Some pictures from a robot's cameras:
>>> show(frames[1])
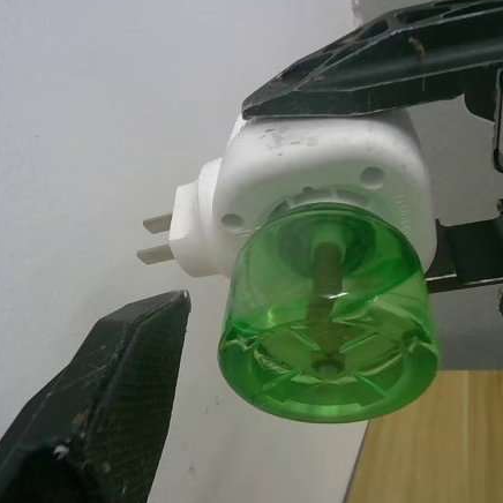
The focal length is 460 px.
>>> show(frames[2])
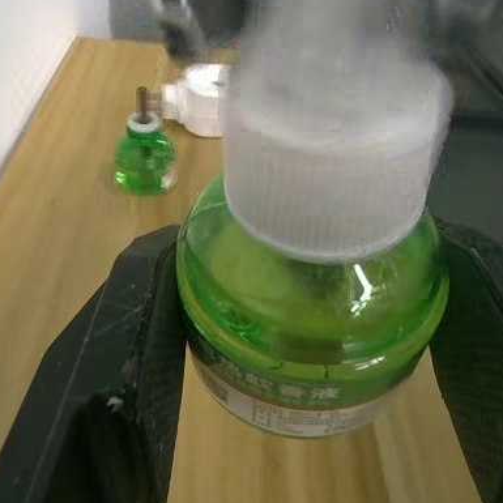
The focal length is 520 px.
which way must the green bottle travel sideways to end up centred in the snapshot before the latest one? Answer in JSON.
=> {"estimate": "left"}
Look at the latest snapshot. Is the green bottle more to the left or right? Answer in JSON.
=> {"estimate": "left"}
